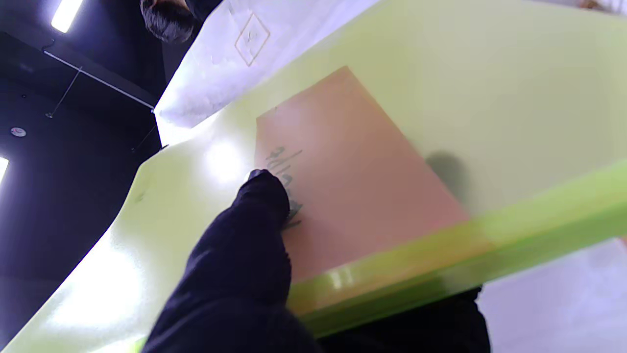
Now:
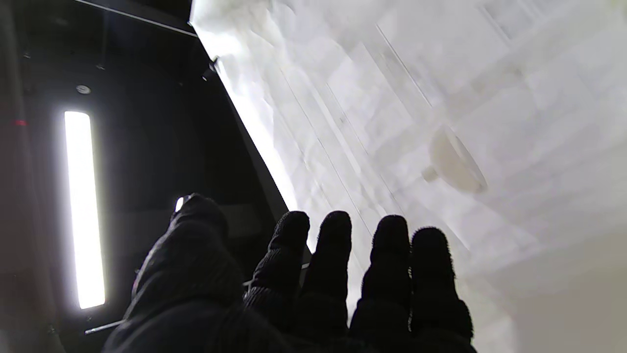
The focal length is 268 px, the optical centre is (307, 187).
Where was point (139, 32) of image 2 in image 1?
[105, 96]
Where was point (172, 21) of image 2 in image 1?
[139, 93]
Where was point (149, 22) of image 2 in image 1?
[119, 90]
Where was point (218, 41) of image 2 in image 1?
[174, 132]
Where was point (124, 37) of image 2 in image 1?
[87, 96]
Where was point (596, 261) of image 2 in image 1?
out of view
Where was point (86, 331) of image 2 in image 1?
out of view
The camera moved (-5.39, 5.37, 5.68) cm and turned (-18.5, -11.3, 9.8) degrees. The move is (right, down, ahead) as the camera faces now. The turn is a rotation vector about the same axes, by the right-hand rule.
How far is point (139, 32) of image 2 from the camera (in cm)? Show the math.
In image 1: (105, 96)
Lens distortion: small
Without the rotation = (105, 96) rotated by (18.5, 11.3, -9.8) degrees = (137, 40)
Shift in y = 40 - 32 = 8 px, too small to triangulate
Depth by eye ~ 269.5 cm
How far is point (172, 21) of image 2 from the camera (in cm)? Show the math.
In image 1: (139, 93)
Lens distortion: small
Without the rotation = (139, 93) rotated by (18.5, 11.3, -9.8) degrees = (165, 27)
Shift in x = 165 - 172 = -7 px, too small to triangulate
Depth by eye ~ 278.1 cm
